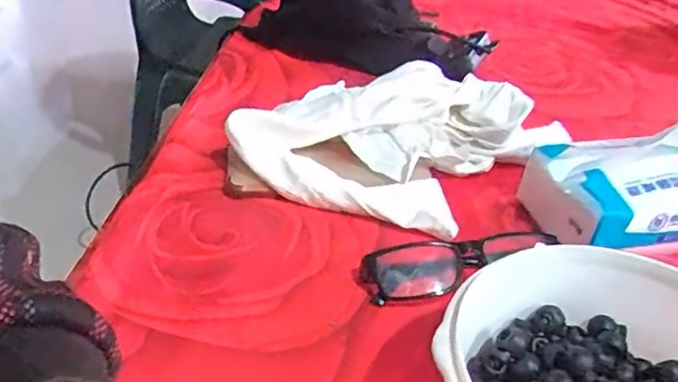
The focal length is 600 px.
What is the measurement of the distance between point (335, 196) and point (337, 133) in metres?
0.064

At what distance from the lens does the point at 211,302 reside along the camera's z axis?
0.362 m

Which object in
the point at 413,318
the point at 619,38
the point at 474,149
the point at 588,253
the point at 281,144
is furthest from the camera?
the point at 619,38

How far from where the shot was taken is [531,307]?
1.088 feet

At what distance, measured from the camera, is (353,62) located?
2.242 ft

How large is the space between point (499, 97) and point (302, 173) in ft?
0.617

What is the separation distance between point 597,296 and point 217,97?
0.386 m

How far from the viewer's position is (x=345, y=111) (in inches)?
19.23

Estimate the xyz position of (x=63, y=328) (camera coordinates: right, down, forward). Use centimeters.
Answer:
(-10.2, 5.1, 22.6)

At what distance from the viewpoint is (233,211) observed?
0.440 metres

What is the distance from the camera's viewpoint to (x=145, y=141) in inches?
43.03

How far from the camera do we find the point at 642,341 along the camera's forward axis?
0.331 metres

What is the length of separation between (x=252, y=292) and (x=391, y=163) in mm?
174

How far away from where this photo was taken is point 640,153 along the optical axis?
448 millimetres

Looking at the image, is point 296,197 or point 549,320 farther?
point 296,197

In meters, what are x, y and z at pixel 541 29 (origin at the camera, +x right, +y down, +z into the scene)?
(0.309, -0.247, 0.921)

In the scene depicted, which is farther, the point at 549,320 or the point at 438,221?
the point at 438,221

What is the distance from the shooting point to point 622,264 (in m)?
0.316

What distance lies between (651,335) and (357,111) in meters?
0.265

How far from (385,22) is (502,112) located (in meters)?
0.231

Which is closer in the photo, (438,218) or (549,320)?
(549,320)

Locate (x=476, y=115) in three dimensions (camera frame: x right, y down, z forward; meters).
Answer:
(0.117, -0.064, 0.512)

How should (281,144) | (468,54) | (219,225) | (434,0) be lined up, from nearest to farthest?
1. (219,225)
2. (281,144)
3. (468,54)
4. (434,0)
